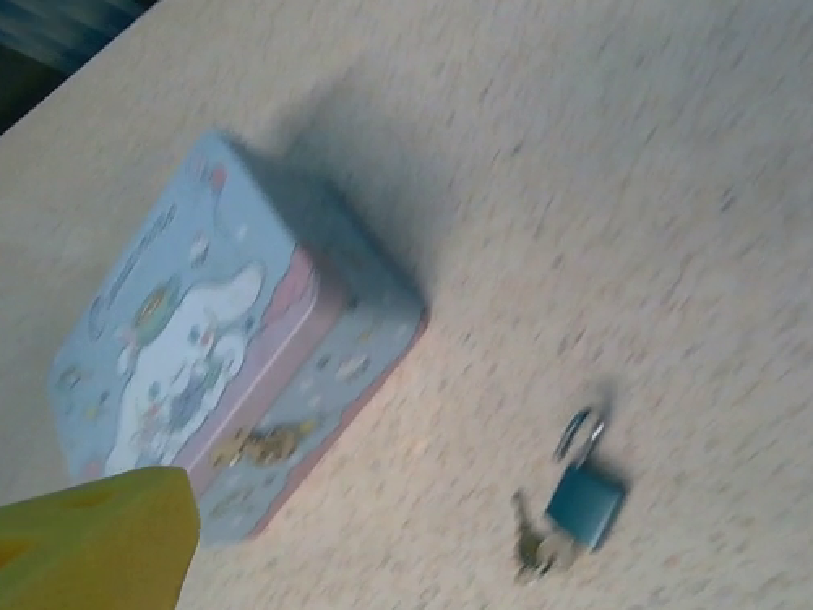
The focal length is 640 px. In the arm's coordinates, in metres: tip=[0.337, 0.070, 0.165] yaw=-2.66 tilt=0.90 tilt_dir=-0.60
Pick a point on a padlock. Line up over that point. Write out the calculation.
Padlock: at (588, 505)
Going straight down, the gripper lands at: (736, 474)
Offset right in the picture: about -0.053 m
Offset up in the picture: about -0.011 m
Picture right, in the arm's axes = (cos(yaw), sin(yaw)) = (cos(-2.66), sin(-2.66)) = (-0.886, -0.463)
Picture up, in the arm's axes = (-sin(yaw), cos(yaw)) = (0.463, -0.886)
Move = offset right * picture right + offset up * picture up = -0.053 * (-0.886, -0.463) + (-0.011) * (0.463, -0.886) = (0.042, 0.034) m
Goal = tip + move = (0.337, 0.070) + (0.042, 0.034) = (0.379, 0.104) m
Length of the move = sqrt(0.042^2 + 0.034^2) = 0.054 m
Already lined up (within 0.02 m)? 0.054 >= 0.02, so no
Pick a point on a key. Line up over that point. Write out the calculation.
Key: at (536, 549)
Going straight down, the gripper lands at: (736, 474)
Offset right in the picture: about -0.080 m
Offset up in the picture: about -0.028 m
Picture right, in the arm's axes = (cos(yaw), sin(yaw)) = (cos(-2.66), sin(-2.66)) = (-0.886, -0.463)
Picture up, in the arm's axes = (-sin(yaw), cos(yaw)) = (0.463, -0.886)
Move = offset right * picture right + offset up * picture up = -0.080 * (-0.886, -0.463) + (-0.028) * (0.463, -0.886) = (0.058, 0.062) m
Goal = tip + move = (0.337, 0.070) + (0.058, 0.062) = (0.395, 0.132) m
Length of the move = sqrt(0.058^2 + 0.062^2) = 0.085 m
Already lined up (within 0.02 m)? 0.085 >= 0.02, so no
